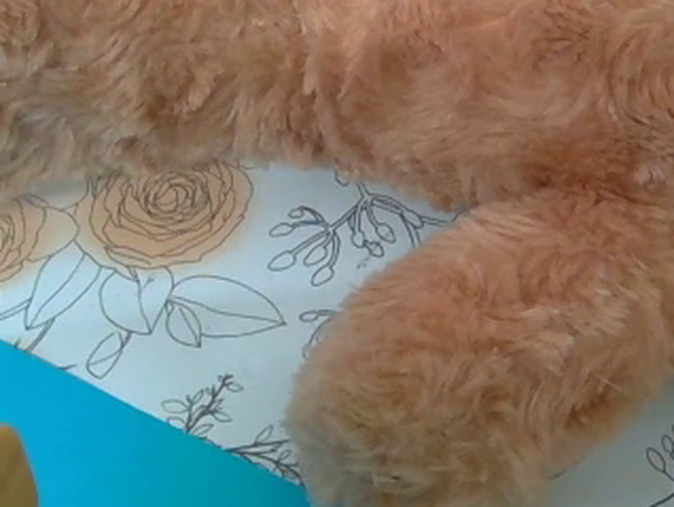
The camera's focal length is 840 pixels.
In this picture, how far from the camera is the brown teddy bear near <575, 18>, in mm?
133

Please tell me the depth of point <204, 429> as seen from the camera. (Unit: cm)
16.9

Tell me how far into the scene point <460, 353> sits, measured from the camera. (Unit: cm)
13.1

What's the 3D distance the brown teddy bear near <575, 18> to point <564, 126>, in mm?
18

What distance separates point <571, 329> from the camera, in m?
0.131

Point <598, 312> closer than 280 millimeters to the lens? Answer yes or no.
Yes.

